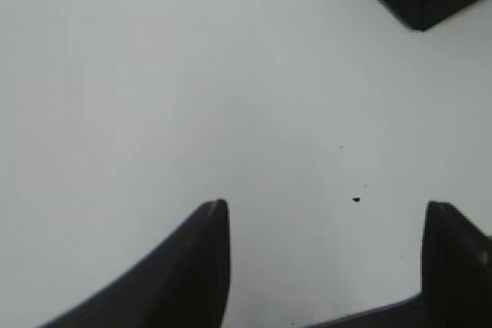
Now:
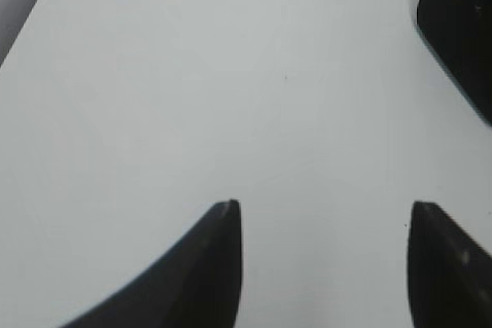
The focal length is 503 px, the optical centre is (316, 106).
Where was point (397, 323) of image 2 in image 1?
[345, 244]
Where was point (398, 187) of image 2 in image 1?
[328, 111]
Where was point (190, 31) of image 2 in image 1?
out of view
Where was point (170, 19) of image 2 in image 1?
out of view
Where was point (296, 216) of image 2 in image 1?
[231, 163]
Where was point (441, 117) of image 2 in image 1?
[361, 30]
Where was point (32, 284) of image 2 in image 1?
out of view
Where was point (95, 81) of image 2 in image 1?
out of view
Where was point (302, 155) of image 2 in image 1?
[226, 99]
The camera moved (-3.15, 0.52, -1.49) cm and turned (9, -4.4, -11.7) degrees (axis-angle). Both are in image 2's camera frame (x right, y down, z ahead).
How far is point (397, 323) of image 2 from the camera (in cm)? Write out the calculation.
Same point in image 1: (345, 244)
Lens distortion: small
Corrected for the turn = (345, 244) rotated by (-9, 4.4, 11.7) degrees = (348, 341)
Disparity in x = 348 - 397 = -49 px
Pixels from centre = 348 - 316 = 32 px
Depth = (focal length × move right - pixels from centre × move ahead) / disparity = (503 × (-3.15) - 32 × (-1.49)) / (-49) = (-1584.45 - (-47.68)) / (-49) = -1536.77 / (-49) = 31.4 cm
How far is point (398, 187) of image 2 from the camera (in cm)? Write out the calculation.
Same point in image 1: (328, 111)
Lens distortion: small
Corrected for the turn = (328, 111) rotated by (-9, 4.4, 11.7) degrees = (358, 197)
Disparity in x = 358 - 398 = -40 px
Pixels from centre = 358 - 316 = 42 px
Depth = (focal length × move right - pixels from centre × move ahead) / disparity = (503 × (-3.15) - 42 × (-1.49)) / (-40) = (-1584.45 - (-62.58)) / (-40) = -1521.87 / (-40) = 38.0 cm
